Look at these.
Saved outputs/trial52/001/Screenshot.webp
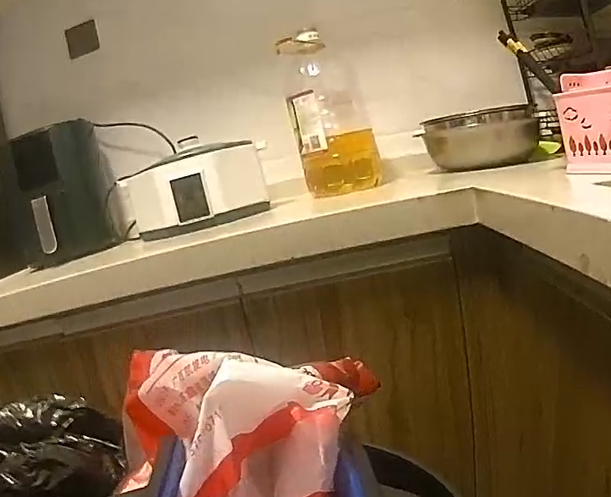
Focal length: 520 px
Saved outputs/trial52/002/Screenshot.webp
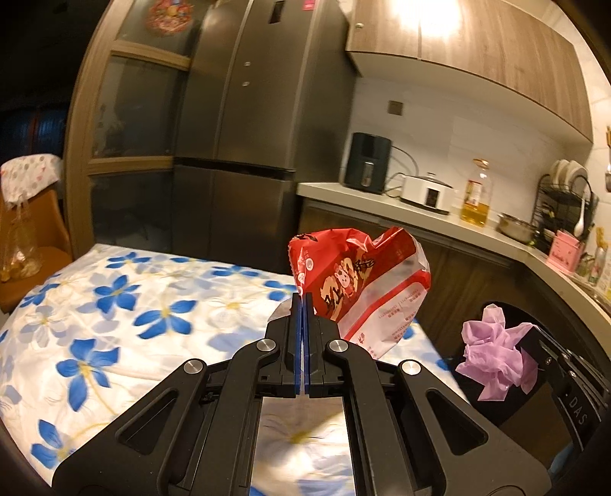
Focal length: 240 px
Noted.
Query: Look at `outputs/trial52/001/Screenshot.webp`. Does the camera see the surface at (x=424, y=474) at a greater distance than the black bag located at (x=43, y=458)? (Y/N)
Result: Y
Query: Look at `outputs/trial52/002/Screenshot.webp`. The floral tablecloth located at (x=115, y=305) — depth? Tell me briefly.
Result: Estimated at 26.5 cm.
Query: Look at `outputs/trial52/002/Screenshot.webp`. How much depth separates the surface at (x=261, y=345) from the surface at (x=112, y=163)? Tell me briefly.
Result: Something like 69.3 cm.
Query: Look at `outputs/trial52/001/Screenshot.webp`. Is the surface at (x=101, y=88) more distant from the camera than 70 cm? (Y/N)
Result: Y
